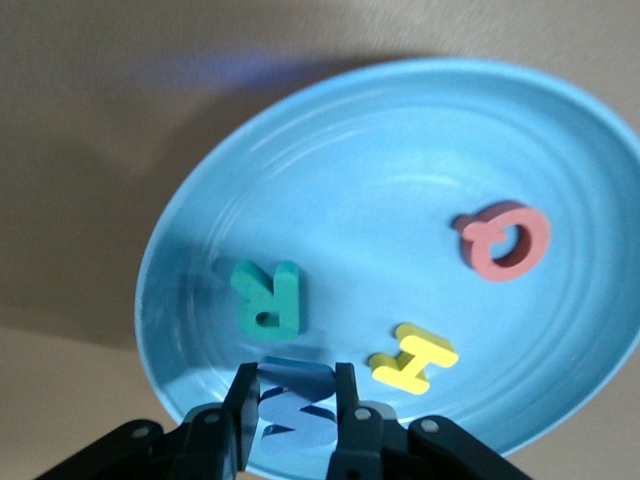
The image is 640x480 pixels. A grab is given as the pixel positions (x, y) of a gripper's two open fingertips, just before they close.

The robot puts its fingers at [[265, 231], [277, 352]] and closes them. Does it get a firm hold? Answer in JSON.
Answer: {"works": true}

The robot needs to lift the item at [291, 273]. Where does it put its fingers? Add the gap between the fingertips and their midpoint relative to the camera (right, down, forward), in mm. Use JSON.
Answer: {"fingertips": [[267, 348], [268, 237]], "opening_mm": 55, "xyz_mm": [-22, 23, 157]}

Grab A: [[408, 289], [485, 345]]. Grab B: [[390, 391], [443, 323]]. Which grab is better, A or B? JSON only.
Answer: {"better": "B", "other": "misses"}

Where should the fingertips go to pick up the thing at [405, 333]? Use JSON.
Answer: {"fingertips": [[366, 335], [452, 376]]}

